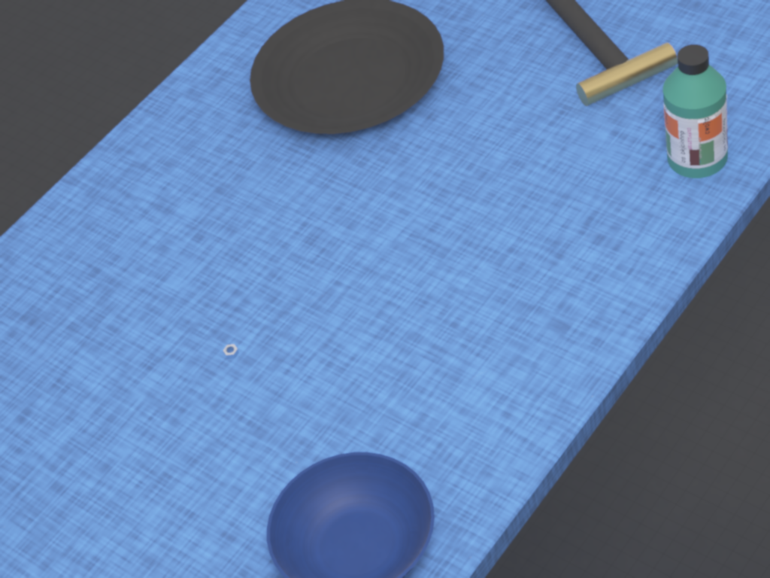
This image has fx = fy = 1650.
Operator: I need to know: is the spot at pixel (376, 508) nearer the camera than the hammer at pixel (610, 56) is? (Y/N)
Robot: Y
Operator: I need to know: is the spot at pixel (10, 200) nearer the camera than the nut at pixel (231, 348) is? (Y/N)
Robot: N
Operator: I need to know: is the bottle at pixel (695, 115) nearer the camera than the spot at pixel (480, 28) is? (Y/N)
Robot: Y
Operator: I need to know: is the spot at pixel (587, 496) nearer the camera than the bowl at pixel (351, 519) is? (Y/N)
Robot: N
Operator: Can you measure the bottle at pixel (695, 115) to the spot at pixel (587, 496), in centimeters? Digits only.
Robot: 103
